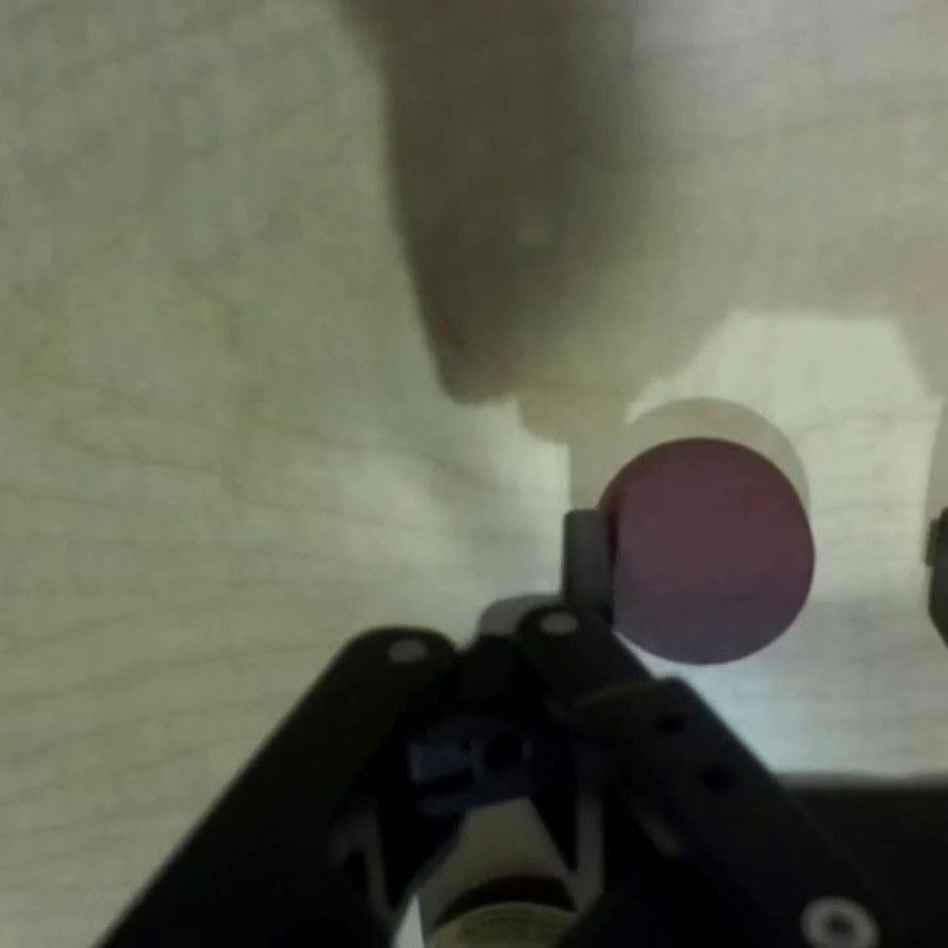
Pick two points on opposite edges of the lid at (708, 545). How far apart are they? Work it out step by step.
Physical size ≈ 3.9 cm
Opposite edges: (698, 439), (721, 663)
Apparent size = sqrt((721 - 698)^2 + (663 - 439)^2) = 225 px
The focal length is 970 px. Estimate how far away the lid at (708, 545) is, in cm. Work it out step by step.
Distance = focal length * physical size / apparent size = 970 * 3.9 / 225 = 16.8 cm
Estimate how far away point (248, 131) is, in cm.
16.5
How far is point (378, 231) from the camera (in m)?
0.168
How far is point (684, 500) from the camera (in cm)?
16.1
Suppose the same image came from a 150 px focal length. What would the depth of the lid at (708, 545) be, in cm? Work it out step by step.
Distance = focal length * physical size / apparent size = 150 * 3.9 / 225 = 2.6 cm
